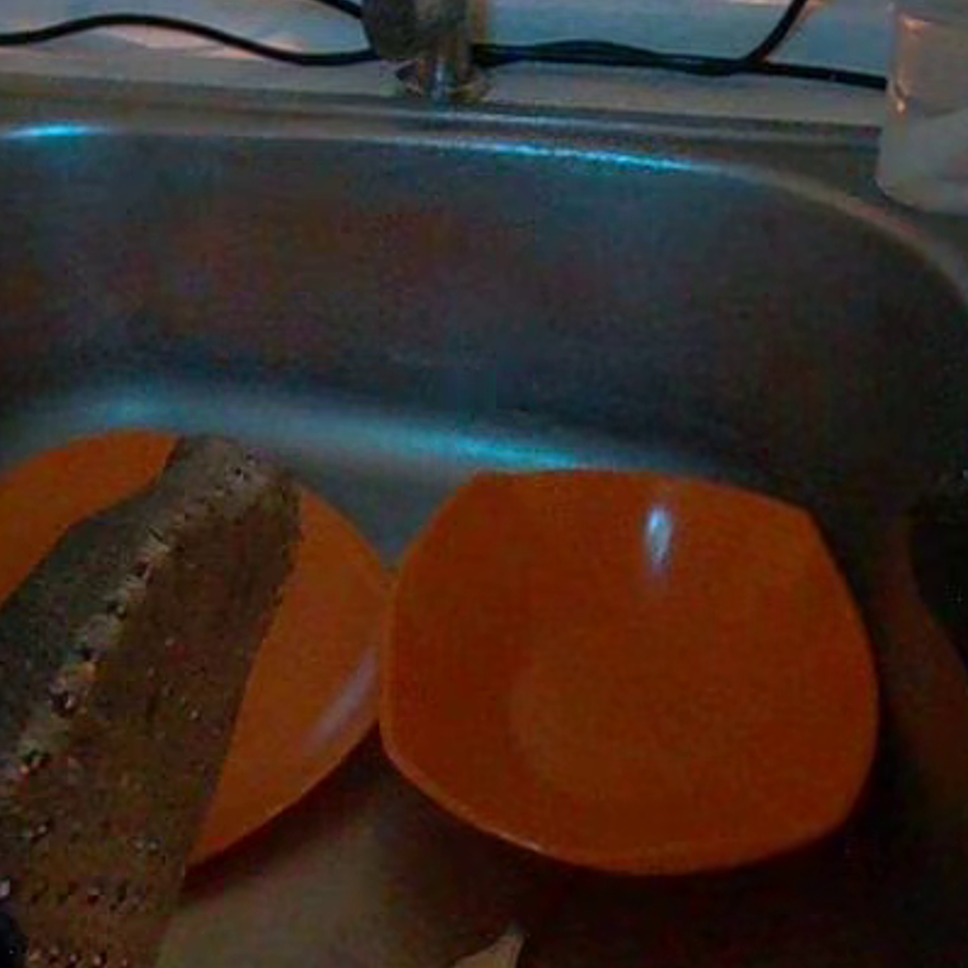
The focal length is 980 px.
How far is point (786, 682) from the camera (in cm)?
36.5
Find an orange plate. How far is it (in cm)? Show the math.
Position in the image: (628, 670)
Opposite edges: (384, 662), (875, 684)
Size in pixels = √((875 − 384)² + (684 − 662)²) = 491 px
Real size ≈ 17.9 cm
Depth = focal length × real size / size in pixels = 980 × 17.9 / 491 = 35.7 cm
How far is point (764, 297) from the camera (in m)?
0.411
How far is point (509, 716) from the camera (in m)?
0.388
